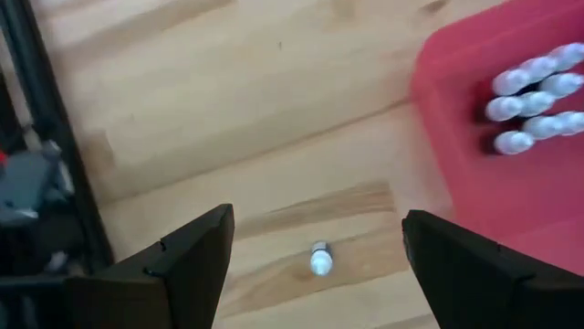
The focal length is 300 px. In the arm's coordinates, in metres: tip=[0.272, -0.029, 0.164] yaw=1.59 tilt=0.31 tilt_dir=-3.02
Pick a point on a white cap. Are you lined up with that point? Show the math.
White cap: at (514, 142)
Spot straight below the gripper: (312, 182)
Error right in the picture ≈ 0.153 m
Error up in the picture ≈ 0.034 m
Picture right, in the arm's axes = (cos(yaw), sin(yaw)) = (cos(1.59), sin(1.59)) = (-0.019, 1.000)
Picture up, in the arm's axes = (-sin(yaw), cos(yaw)) = (-1.000, -0.019)
Move = error right × picture right + error up × picture up = 0.153 × (-0.019, 1.000) + 0.034 × (-1.000, -0.019) = (-0.037, 0.152) m
New position = tip + move = (0.272, -0.029) + (-0.037, 0.152) = (0.235, 0.123) m
Distance to move = √((-0.037)² + 0.152²) = 0.156 m
Lined up (within 0.02 m)? 0.156 ≥ 0.02, so no
